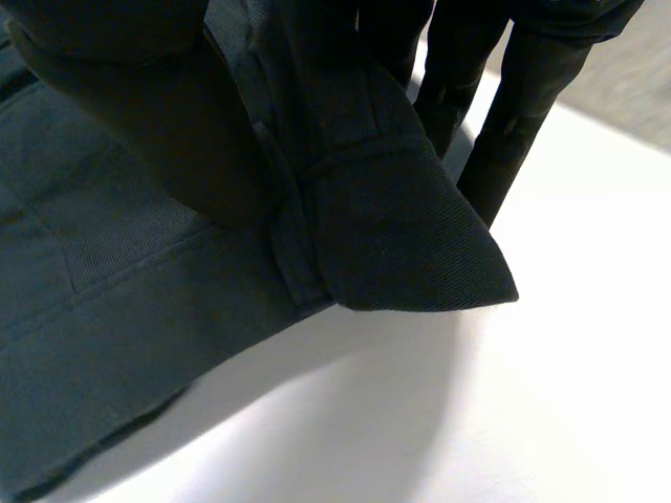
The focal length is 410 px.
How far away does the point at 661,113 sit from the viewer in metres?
0.535

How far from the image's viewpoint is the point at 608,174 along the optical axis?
1.346 ft

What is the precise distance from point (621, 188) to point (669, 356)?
0.753 feet

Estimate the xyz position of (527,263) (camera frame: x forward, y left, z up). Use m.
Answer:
(0.243, -0.116, -0.009)

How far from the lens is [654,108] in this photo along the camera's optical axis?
0.537 meters

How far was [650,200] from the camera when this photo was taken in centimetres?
38.2

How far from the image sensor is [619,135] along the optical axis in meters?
0.559

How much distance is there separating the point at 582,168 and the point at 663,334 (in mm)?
232

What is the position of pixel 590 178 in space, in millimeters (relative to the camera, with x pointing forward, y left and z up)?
(388, -245, 66)

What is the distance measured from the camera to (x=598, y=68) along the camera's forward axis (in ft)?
1.846

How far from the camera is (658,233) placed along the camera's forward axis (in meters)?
0.323

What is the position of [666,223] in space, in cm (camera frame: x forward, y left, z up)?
(34.4, -28.2, 2.1)

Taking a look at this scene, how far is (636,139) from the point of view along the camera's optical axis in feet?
1.837

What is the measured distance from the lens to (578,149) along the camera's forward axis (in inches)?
17.82
